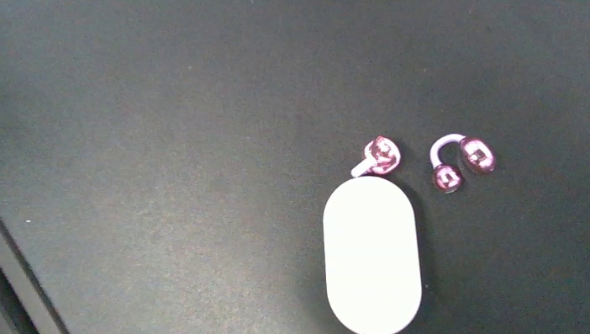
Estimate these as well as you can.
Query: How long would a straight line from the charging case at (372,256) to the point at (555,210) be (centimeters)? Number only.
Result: 8.9
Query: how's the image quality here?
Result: The image is a bit soft and grainy, but the main objects are still easy to make out.
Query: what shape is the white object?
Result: elongated oval, like a pill
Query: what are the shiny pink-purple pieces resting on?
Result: a dark flat surface
